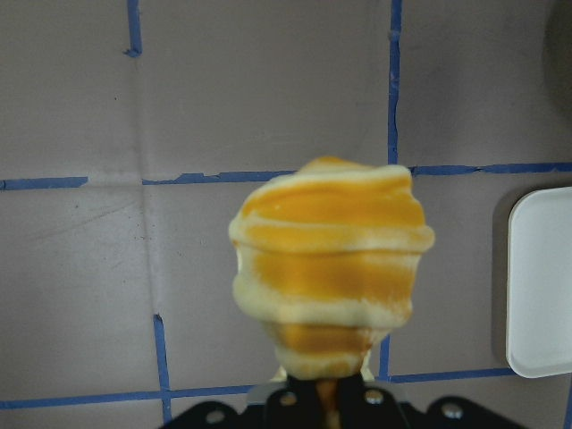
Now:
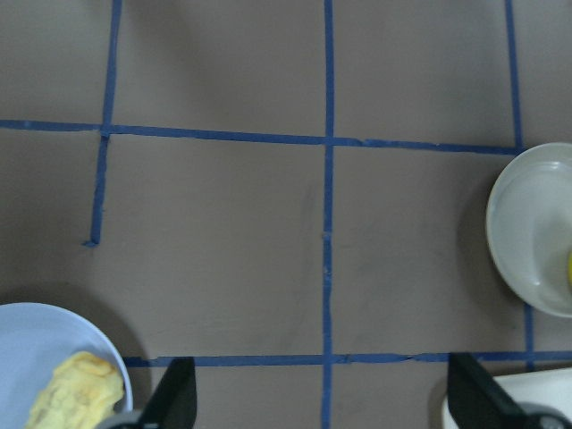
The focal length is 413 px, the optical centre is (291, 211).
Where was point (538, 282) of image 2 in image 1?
out of view
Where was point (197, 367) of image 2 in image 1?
[260, 182]
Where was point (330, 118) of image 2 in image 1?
out of view
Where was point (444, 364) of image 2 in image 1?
[515, 175]
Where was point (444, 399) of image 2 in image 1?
[509, 210]
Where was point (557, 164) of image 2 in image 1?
out of view
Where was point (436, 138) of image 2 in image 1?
out of view
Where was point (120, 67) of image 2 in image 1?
out of view
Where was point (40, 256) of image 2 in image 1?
[82, 69]
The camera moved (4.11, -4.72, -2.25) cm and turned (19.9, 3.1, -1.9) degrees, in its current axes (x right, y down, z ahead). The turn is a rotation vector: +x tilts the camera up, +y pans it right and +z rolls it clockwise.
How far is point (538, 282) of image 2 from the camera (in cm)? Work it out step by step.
Match in image 1: out of view, so can't triangulate
Estimated depth: about 47.9 cm
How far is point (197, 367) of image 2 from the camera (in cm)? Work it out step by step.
Match in image 1: (260, 182)
Lens distortion: small
With the camera's turn undone = (260, 182) rotated by (-19.9, -3.1, 1.9) degrees = (234, 327)
Shift in y = 327 - 367 = -40 px
Pixels from centre = 327 - 211 = 116 px
Depth = (focal length * move down - pixels from centre * move ahead) / shift = (413 * (-4.72) - 116 * (-2.25)) / (-40) = (-1949.36 - (-261)) / (-40) = -1688.36 / (-40) = 42.2 cm
